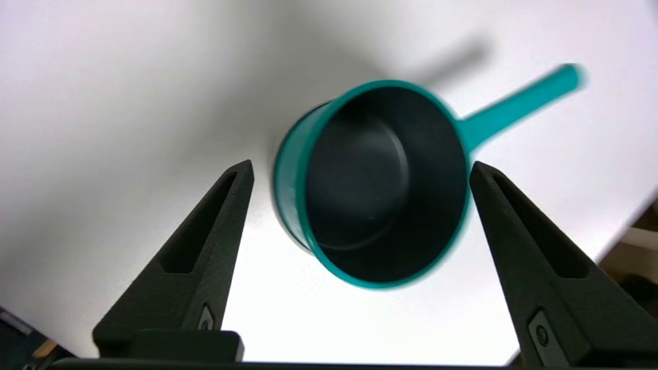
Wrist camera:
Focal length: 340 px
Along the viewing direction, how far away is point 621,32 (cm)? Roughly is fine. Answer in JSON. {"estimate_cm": 38}
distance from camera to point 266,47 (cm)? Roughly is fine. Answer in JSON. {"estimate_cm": 26}
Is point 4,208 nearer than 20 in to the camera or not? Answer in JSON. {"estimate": true}
